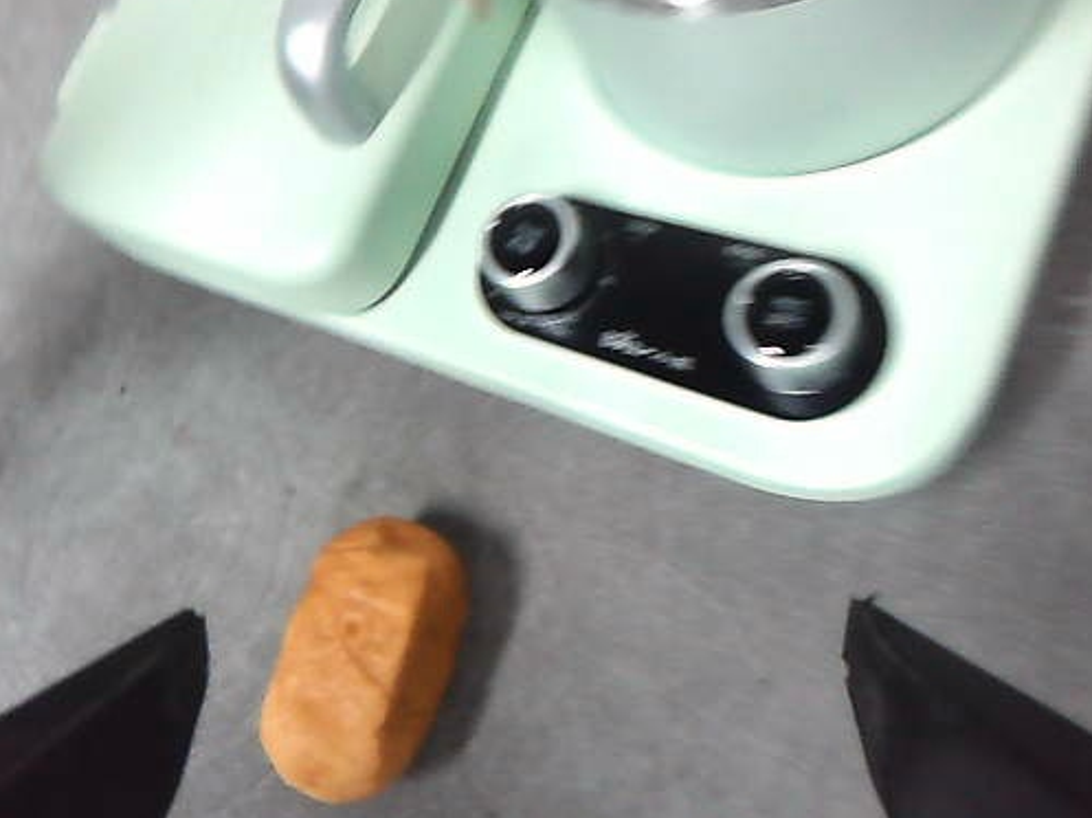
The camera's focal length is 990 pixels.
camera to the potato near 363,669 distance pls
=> about 0.315 m
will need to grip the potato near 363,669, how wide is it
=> about 0.056 m
